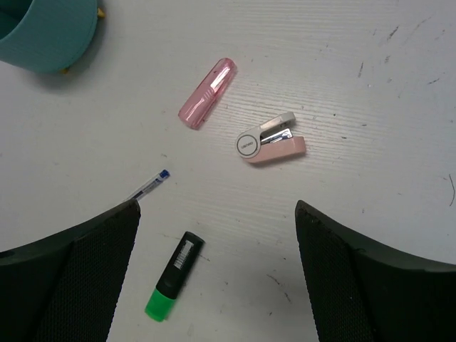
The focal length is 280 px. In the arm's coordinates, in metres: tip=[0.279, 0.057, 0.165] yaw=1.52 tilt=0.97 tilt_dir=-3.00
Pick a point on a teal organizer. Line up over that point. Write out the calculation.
Teal organizer: at (45, 33)
Spot straight below the gripper: (262, 199)
Offset right in the image: about -0.225 m
Offset up in the image: about 0.177 m
Image right, in the arm's axes = (cos(yaw), sin(yaw)) = (cos(1.52), sin(1.52)) = (0.051, 0.999)
Image up, in the arm's axes = (-sin(yaw), cos(yaw)) = (-0.999, 0.051)
Move = offset right * image right + offset up * image up = -0.225 * (0.051, 0.999) + 0.177 * (-0.999, 0.051) = (-0.188, -0.216) m
Target = tip + move = (0.279, 0.057) + (-0.188, -0.216) = (0.091, -0.159) m
Distance to move = sqrt((-0.188)^2 + (-0.216)^2) = 0.286 m
Lined up before moving (within 0.02 m)? 0.286 >= 0.02, so no
